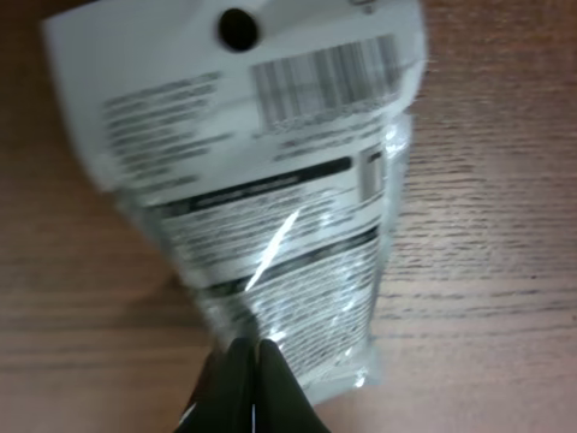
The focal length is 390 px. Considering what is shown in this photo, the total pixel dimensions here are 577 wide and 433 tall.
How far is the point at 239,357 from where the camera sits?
0.080 metres

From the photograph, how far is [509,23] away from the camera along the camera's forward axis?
10.3 cm

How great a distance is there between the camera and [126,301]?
128 millimetres

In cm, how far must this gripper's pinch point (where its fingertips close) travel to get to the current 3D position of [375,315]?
6.6

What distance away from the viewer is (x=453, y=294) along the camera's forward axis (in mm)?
146

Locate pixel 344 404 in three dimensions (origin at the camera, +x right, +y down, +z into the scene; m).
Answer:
(0.024, 0.081, 0.170)

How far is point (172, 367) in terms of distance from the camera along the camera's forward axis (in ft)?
0.477

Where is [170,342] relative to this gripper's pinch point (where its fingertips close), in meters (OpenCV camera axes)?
(-0.034, 0.011, 0.045)

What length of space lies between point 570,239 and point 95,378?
17.8 centimetres

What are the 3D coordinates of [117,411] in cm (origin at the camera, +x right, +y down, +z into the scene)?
(-7.1, 8.1, 15.4)

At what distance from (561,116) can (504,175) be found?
2.1 centimetres

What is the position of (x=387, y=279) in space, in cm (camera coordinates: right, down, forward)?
(3.4, 2.2, 13.9)

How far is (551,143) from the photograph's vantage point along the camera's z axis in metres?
0.122

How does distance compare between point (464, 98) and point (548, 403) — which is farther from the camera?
point (548, 403)

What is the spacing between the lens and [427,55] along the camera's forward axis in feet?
0.341

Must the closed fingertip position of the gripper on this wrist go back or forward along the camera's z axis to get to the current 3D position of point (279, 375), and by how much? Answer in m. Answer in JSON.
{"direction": "back", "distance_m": 0.022}

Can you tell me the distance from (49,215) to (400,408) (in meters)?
0.161

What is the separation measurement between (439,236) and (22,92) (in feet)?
0.423

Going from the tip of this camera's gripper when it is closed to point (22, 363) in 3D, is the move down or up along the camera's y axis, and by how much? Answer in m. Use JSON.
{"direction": "down", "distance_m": 0.020}

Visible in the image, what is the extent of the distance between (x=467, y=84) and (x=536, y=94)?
0.070ft

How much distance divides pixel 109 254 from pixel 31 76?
5.5 centimetres

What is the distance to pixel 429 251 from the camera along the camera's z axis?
13.5cm

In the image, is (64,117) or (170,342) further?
(170,342)

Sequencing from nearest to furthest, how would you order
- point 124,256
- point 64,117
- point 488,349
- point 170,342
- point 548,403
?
point 64,117
point 124,256
point 170,342
point 488,349
point 548,403

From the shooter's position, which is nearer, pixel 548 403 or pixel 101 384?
pixel 101 384

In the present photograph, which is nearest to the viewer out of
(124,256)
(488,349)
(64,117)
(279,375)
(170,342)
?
(279,375)

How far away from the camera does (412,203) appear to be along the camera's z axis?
12.5 cm
